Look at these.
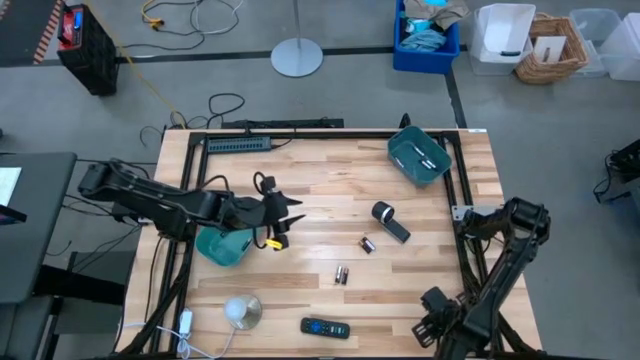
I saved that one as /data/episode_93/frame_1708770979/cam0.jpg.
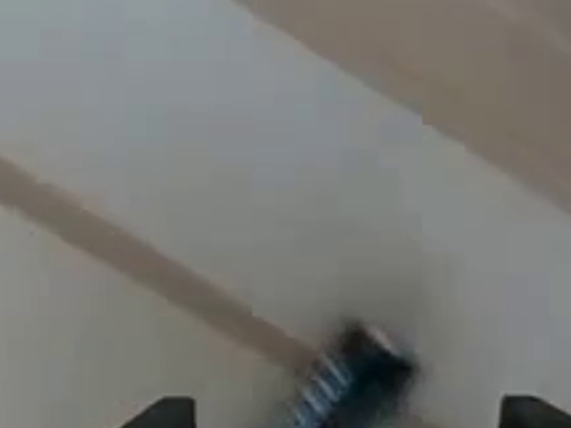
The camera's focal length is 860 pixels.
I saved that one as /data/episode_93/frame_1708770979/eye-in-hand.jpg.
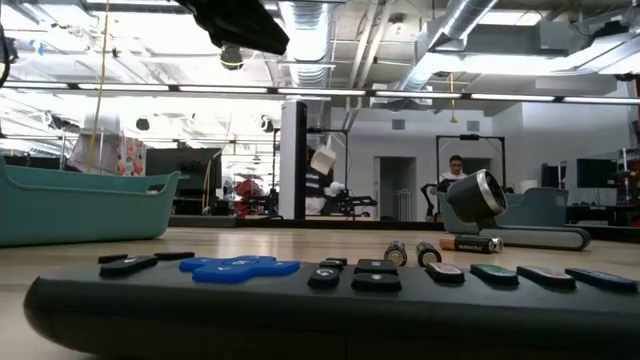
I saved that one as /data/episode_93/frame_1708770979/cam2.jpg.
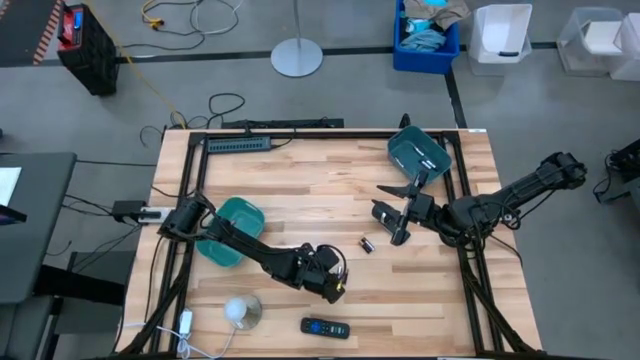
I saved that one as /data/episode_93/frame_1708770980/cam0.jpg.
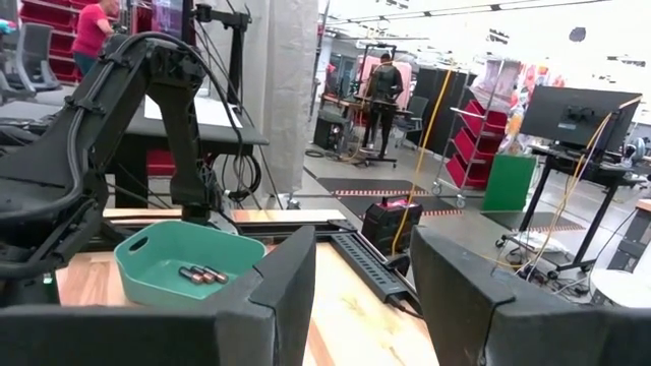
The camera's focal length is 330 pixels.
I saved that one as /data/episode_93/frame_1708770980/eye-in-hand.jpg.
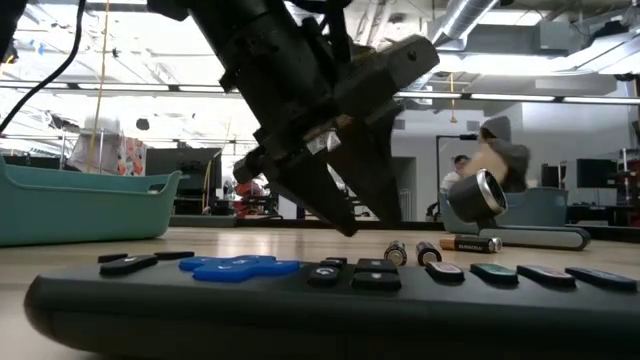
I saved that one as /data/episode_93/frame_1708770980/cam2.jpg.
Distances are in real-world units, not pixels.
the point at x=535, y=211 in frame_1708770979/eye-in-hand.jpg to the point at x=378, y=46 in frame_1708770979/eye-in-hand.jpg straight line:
0.035m
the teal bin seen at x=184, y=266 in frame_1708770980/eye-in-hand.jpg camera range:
0.582m
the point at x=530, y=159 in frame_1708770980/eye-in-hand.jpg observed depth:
3.481m
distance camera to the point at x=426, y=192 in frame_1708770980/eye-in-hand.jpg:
4.062m
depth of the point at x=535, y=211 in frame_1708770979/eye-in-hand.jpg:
0.135m
